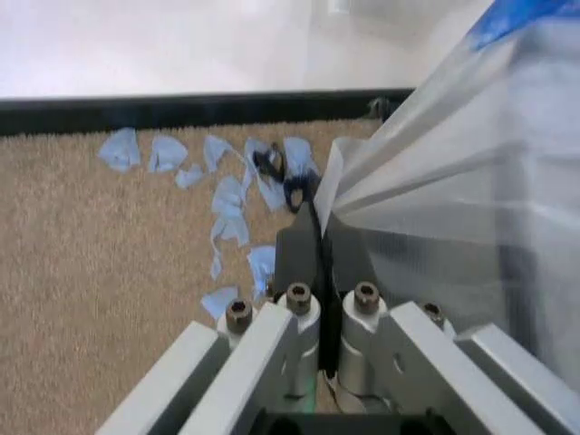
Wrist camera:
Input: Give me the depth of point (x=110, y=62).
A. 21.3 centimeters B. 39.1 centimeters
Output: B
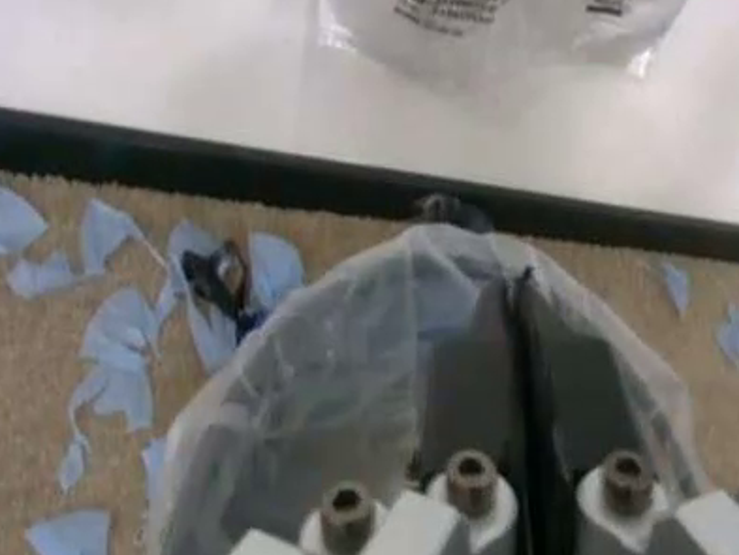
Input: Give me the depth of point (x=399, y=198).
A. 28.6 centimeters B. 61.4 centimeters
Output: B
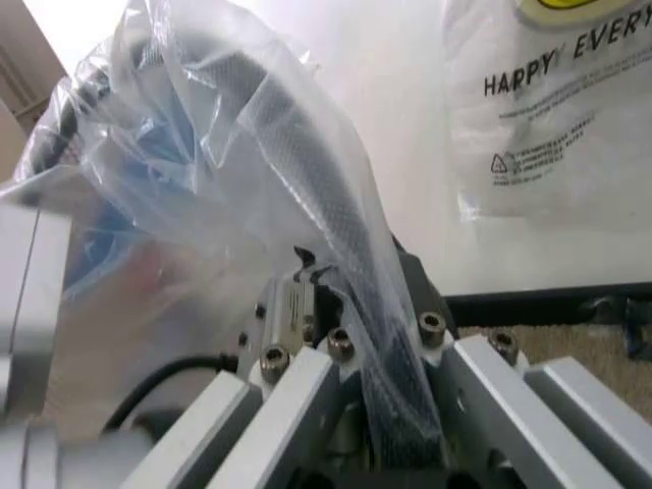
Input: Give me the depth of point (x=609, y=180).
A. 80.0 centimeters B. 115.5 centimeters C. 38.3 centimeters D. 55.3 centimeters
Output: C
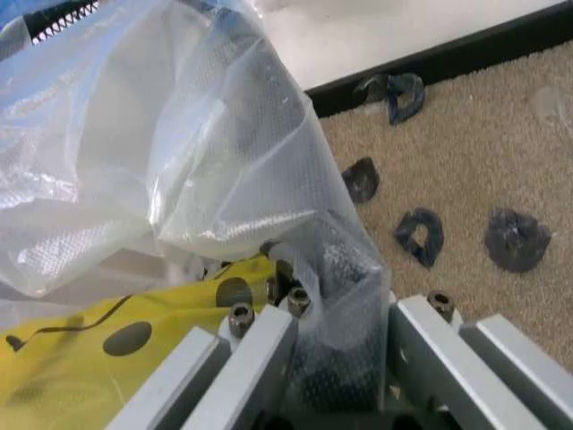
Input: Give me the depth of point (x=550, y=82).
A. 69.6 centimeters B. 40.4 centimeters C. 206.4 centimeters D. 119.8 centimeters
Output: B
